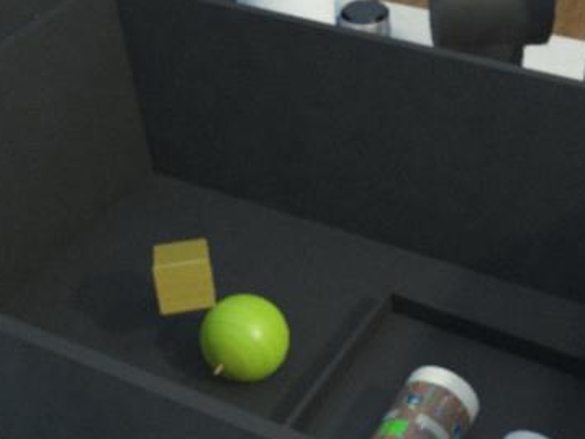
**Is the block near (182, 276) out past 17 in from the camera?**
yes

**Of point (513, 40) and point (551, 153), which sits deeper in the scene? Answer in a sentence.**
The more distant is point (513, 40).

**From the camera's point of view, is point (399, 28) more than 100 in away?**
no

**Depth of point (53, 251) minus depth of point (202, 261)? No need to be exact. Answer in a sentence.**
Point (53, 251) sits 7 in further back.

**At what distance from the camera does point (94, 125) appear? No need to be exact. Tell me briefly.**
Estimated at 38 in.

